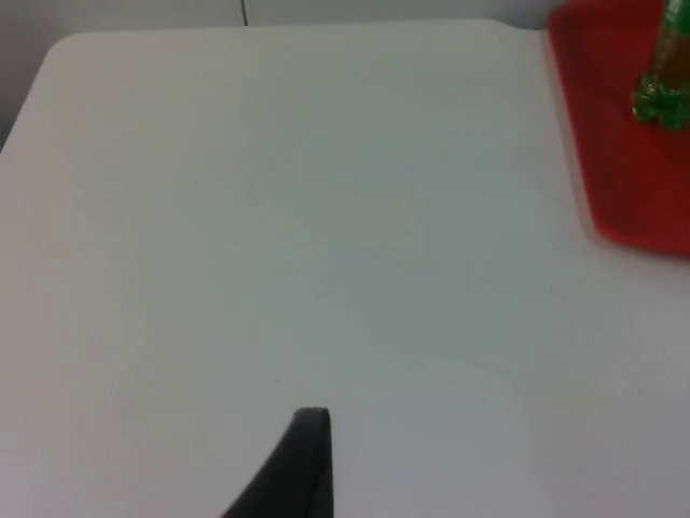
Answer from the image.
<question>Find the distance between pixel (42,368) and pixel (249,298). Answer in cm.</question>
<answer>14.7 centimetres</answer>
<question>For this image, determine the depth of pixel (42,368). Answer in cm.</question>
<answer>45.5 centimetres</answer>
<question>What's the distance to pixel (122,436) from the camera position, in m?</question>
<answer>0.423 metres</answer>
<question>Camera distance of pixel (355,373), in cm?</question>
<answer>45.0 centimetres</answer>
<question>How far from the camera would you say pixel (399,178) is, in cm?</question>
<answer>57.3 centimetres</answer>
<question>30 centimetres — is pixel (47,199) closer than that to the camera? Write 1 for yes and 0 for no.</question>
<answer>0</answer>
